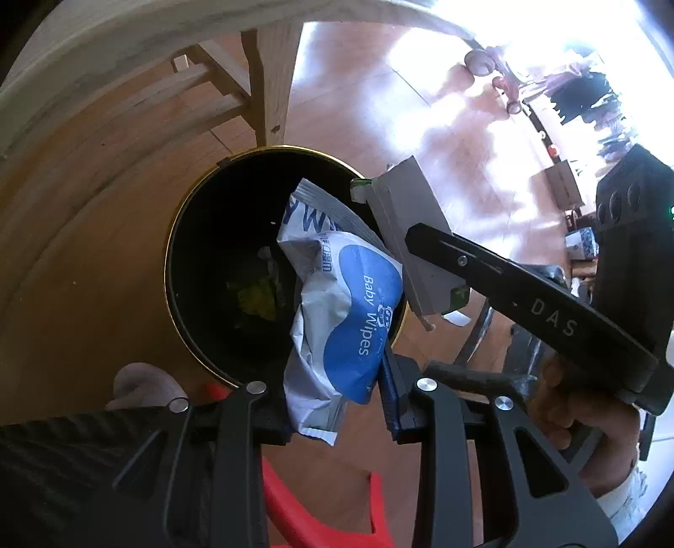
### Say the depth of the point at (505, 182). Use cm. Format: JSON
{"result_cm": 109}

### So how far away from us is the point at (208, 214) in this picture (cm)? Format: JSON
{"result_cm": 25}

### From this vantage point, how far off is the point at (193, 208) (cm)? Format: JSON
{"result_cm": 21}

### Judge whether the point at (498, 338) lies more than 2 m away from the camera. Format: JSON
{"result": false}

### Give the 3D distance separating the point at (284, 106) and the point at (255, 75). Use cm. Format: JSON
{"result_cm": 8}

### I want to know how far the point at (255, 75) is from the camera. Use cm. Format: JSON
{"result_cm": 18}

